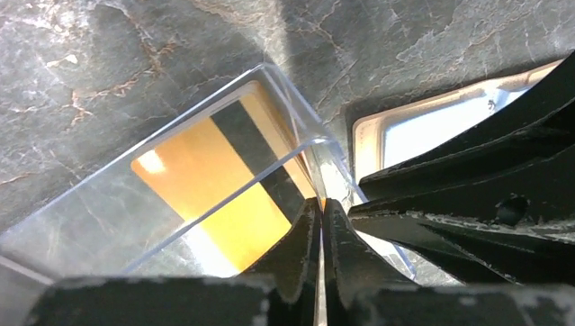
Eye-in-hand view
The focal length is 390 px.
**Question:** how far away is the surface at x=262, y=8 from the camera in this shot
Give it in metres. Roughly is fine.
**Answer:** 0.14 m

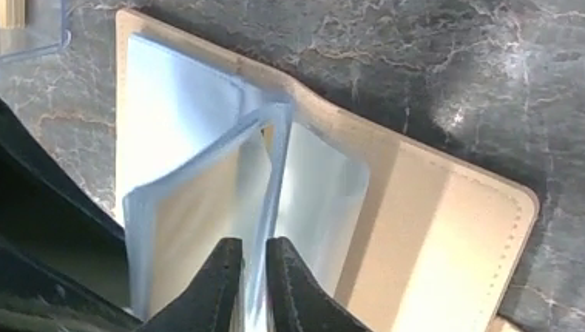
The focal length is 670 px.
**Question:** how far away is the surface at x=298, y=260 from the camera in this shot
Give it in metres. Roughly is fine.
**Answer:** 0.12 m

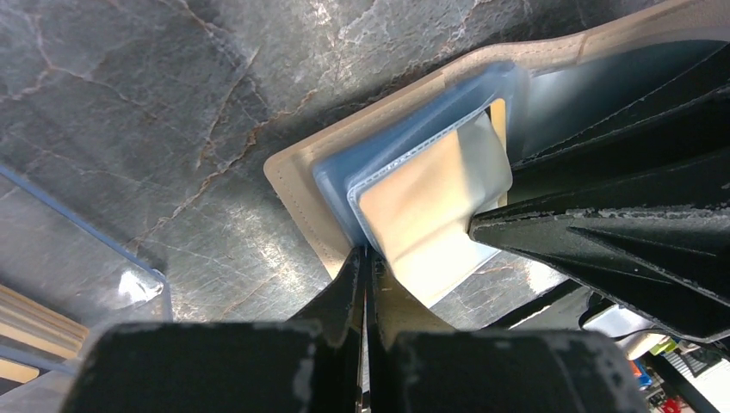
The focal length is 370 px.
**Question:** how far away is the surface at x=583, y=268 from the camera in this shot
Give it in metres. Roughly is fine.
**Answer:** 0.13 m

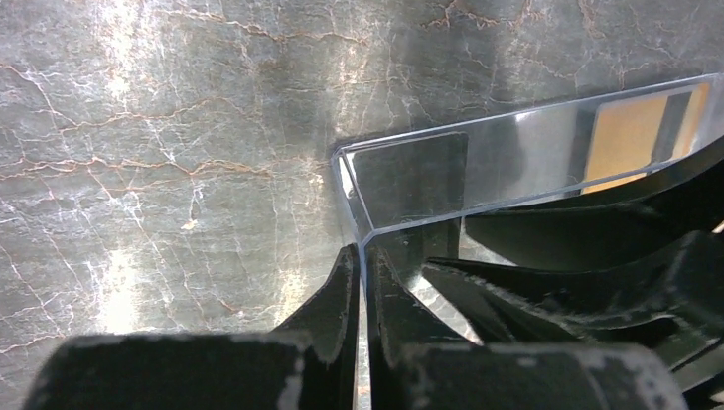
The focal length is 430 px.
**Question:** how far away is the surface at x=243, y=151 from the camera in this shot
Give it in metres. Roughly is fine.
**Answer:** 0.17 m

